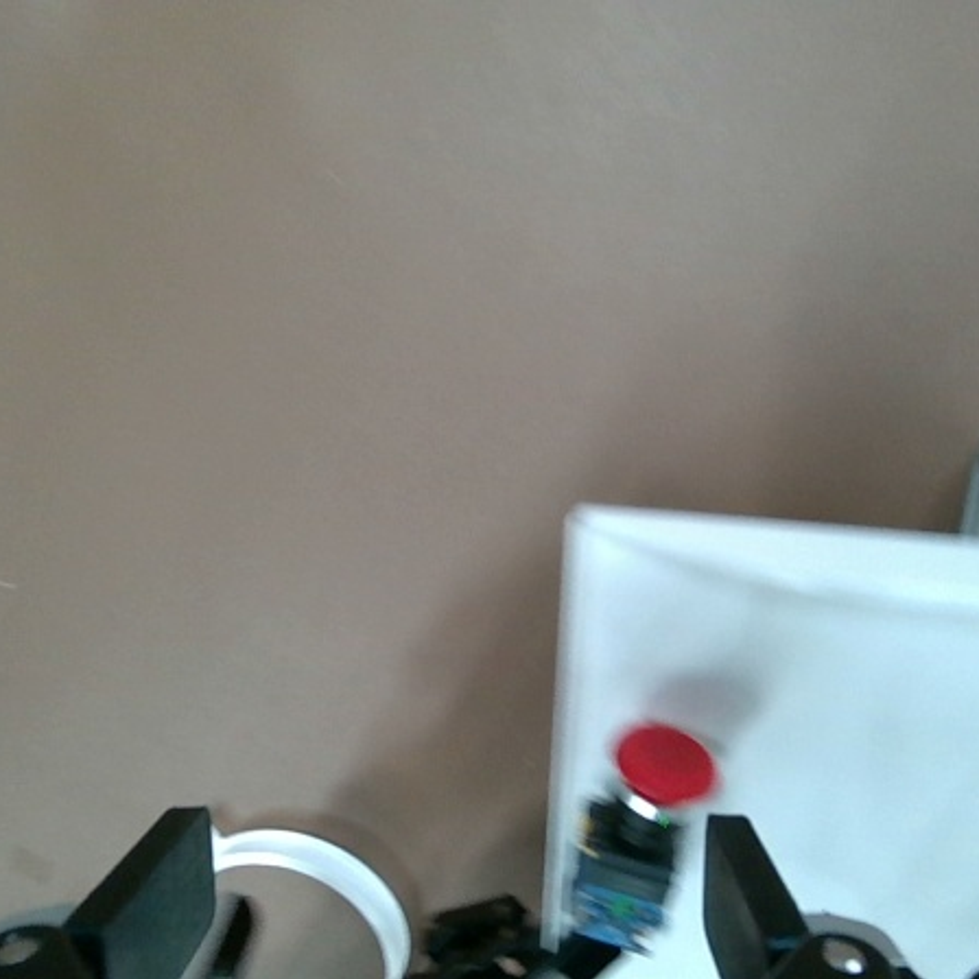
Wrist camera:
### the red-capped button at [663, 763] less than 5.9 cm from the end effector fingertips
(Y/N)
N

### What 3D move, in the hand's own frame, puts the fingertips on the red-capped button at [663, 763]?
6.1 cm to the right / 3.7 cm down / 12.6 cm forward

